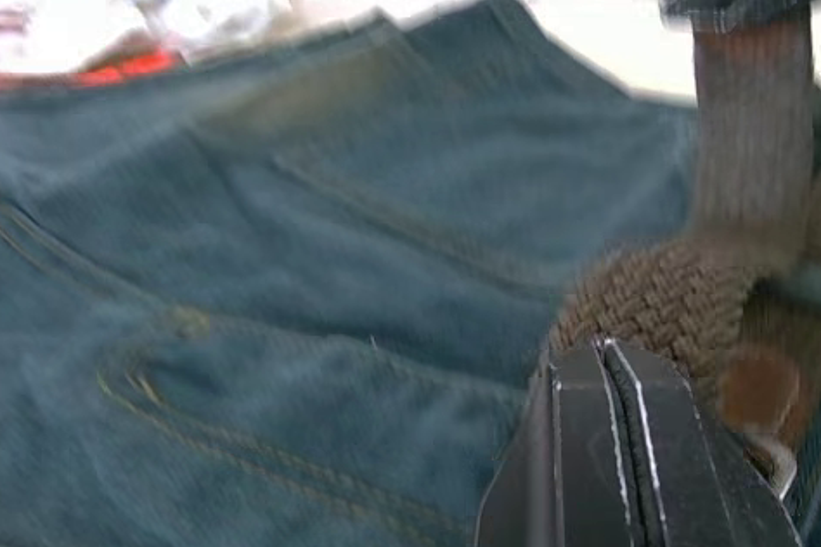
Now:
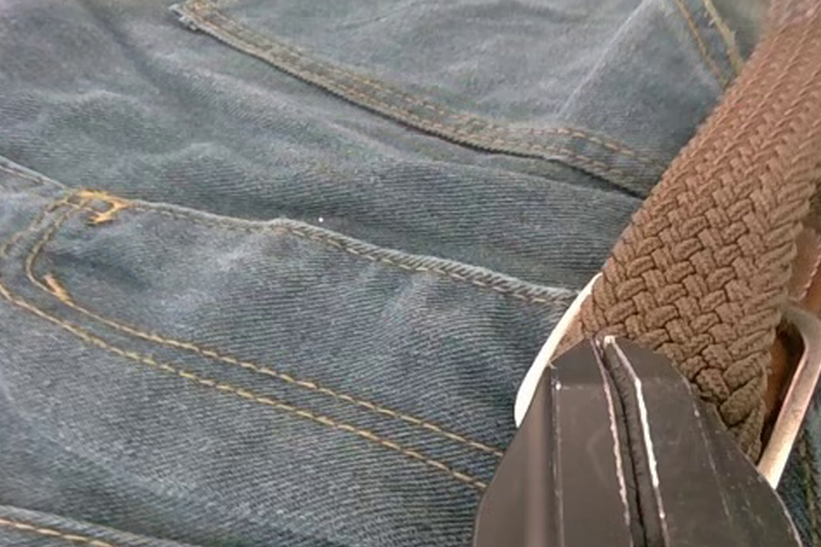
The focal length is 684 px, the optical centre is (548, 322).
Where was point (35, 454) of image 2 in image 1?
[116, 527]
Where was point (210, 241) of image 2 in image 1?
[277, 355]
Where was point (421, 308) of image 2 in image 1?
[449, 420]
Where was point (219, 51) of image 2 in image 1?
[303, 192]
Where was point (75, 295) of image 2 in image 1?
[162, 394]
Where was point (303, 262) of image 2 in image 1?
[354, 375]
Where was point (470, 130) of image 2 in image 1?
[505, 267]
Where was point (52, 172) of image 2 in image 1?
[155, 291]
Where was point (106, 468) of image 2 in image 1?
[172, 542]
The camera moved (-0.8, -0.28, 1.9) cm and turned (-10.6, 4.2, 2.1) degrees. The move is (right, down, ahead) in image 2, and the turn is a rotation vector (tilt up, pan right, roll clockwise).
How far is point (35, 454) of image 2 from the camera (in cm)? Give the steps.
Match in image 1: (116, 527)
Lens distortion: too large to triangulate
Depth ≈ 11.2 cm
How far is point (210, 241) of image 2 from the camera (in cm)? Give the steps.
Match in image 1: (277, 355)
Lens distortion: small
Corrected for the turn = (277, 355) rotated by (10.6, -4.2, -2.1) degrees = (214, 238)
Parallax in x = 214 − 210 = 4 px, too small to triangulate
Depth ≈ 14.4 cm
